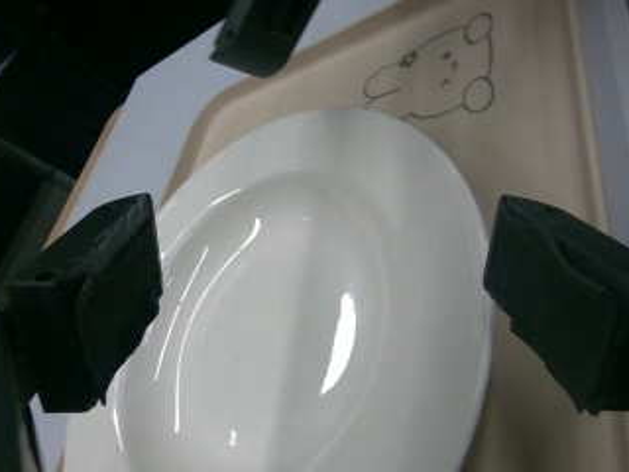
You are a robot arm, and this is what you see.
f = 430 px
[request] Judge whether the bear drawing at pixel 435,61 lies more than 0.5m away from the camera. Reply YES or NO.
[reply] NO
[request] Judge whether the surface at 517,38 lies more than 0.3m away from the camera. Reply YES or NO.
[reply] NO
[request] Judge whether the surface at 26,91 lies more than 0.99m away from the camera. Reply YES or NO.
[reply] YES
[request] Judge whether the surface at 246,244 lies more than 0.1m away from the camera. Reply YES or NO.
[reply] YES
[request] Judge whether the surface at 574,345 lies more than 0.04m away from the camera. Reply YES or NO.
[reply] YES
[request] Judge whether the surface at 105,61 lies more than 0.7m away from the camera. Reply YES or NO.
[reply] YES
